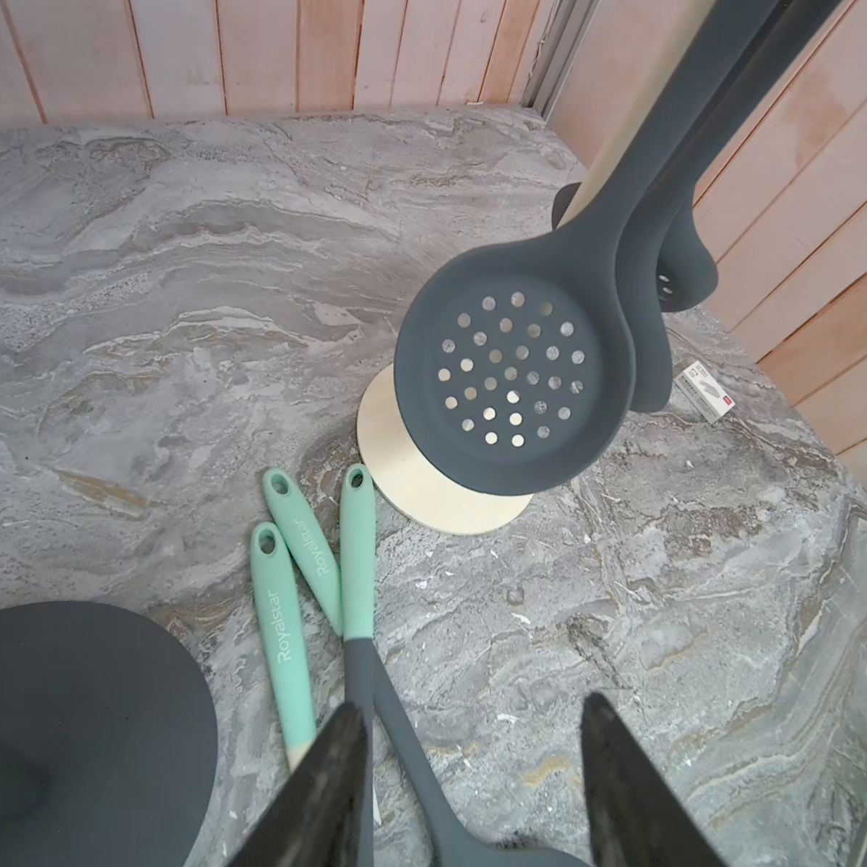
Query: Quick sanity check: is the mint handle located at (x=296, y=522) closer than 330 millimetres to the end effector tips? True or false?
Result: true
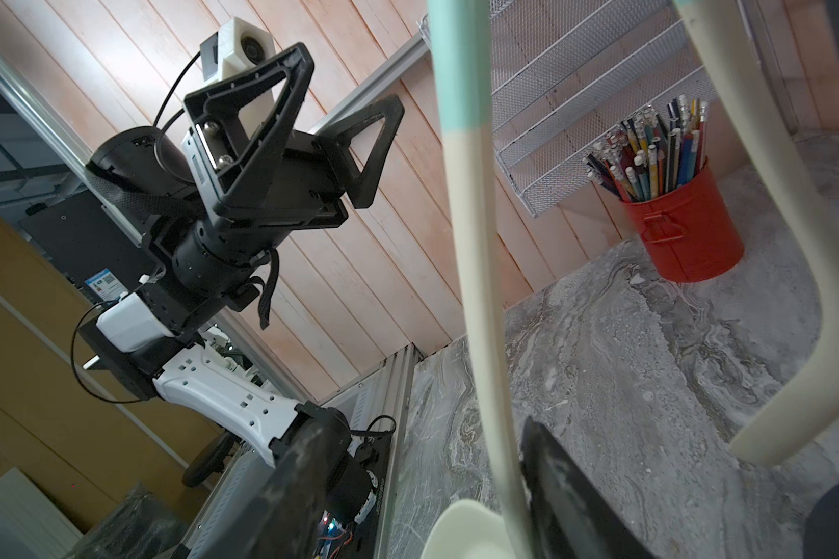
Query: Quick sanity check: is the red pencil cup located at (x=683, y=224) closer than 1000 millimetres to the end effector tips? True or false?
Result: true
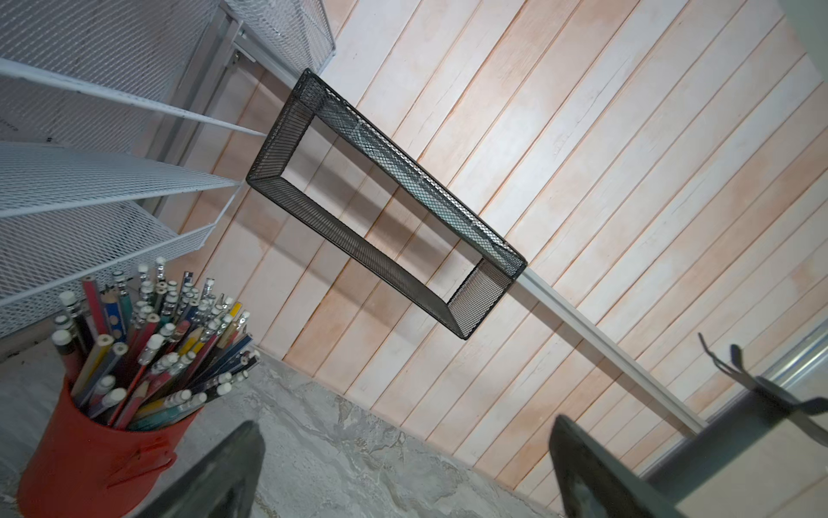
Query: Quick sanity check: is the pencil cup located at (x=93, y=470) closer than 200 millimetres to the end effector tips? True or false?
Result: false
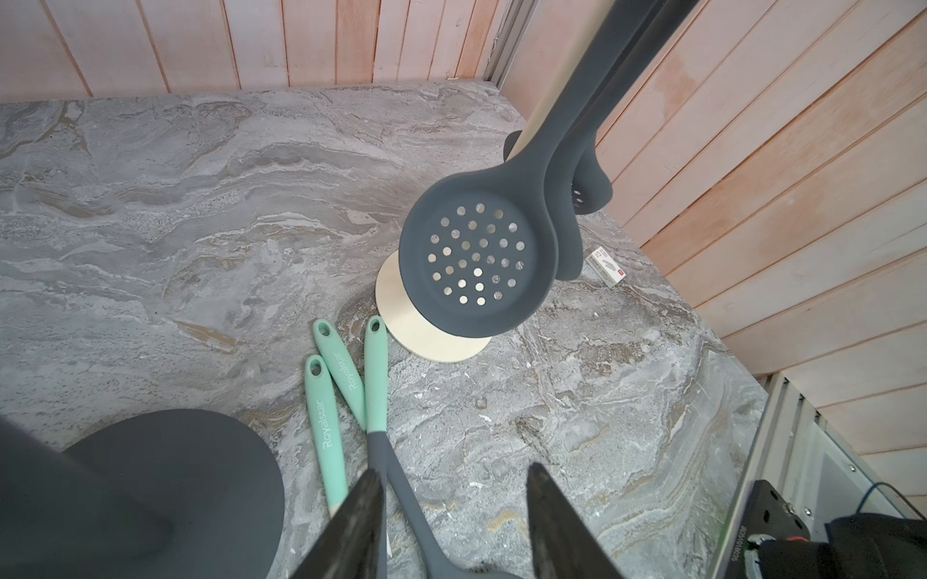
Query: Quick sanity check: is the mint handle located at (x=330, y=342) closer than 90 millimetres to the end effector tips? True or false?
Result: false
